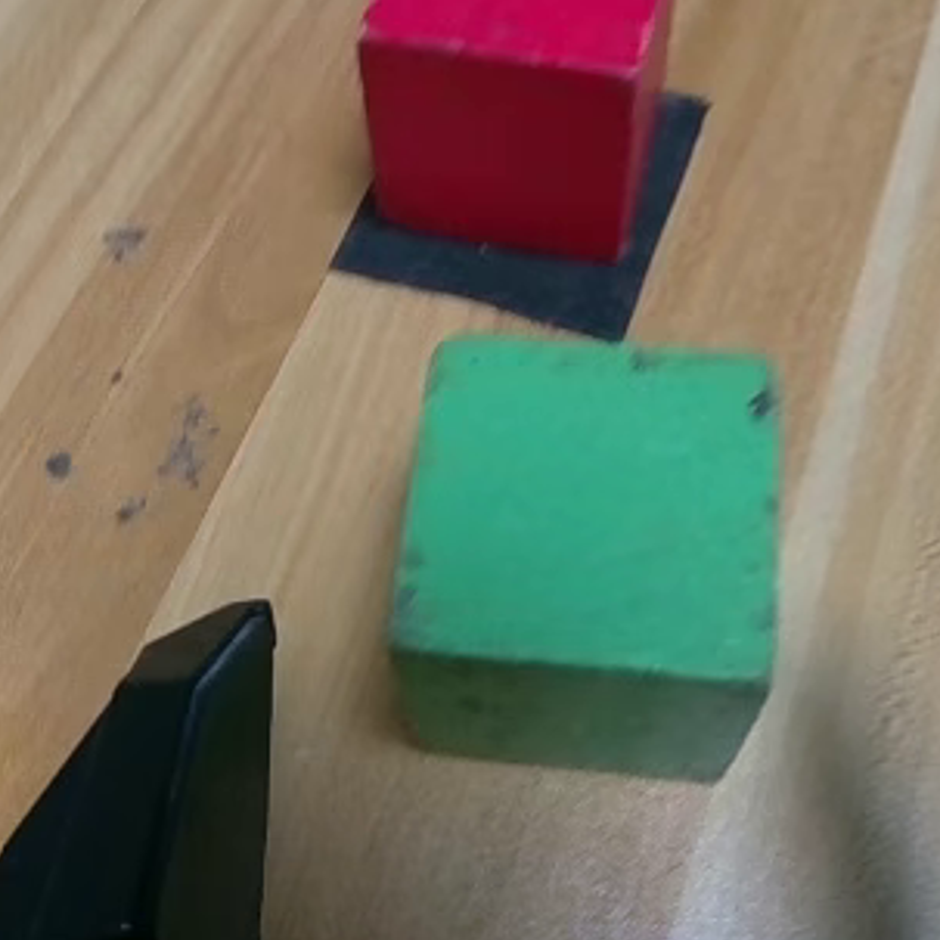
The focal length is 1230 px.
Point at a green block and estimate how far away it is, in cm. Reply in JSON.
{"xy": [587, 550], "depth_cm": 13.1}
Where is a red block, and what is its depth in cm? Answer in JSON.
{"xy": [513, 51], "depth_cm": 16.4}
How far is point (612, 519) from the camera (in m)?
0.133
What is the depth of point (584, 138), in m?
0.173
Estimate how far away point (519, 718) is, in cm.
14.4
